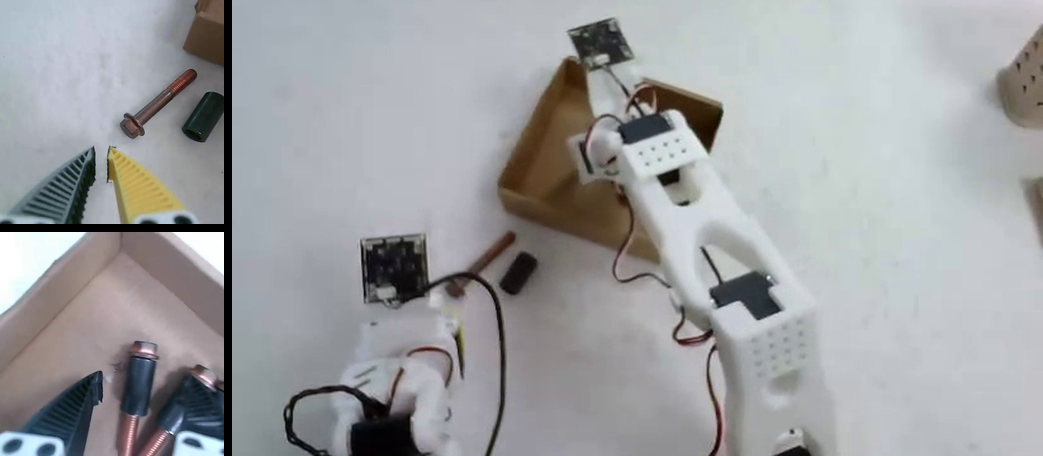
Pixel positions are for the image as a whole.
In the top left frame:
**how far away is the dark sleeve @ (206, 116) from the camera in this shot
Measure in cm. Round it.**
14 centimeters.

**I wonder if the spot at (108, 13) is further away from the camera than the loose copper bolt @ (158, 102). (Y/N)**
Y.

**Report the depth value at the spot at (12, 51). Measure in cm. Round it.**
18 centimeters.

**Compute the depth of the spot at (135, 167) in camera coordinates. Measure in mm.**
105 millimeters.

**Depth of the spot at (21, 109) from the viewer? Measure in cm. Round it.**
17 centimeters.

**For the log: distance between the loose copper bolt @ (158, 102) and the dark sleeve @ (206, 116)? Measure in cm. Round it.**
3 centimeters.

